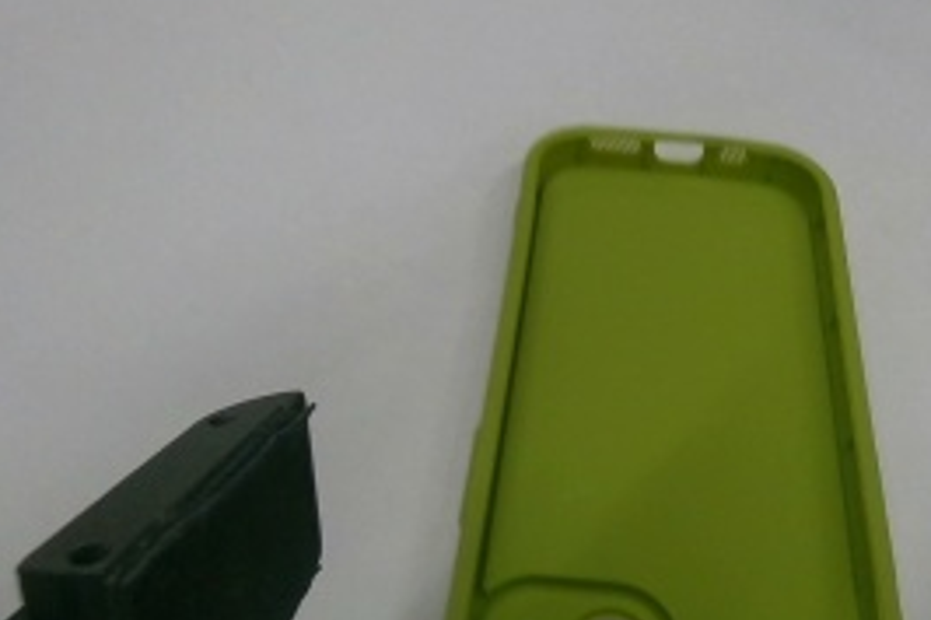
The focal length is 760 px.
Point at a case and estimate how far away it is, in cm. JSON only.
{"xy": [670, 485], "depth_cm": 15.1}
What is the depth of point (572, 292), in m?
0.177
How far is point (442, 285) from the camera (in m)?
0.176
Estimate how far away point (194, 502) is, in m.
0.068
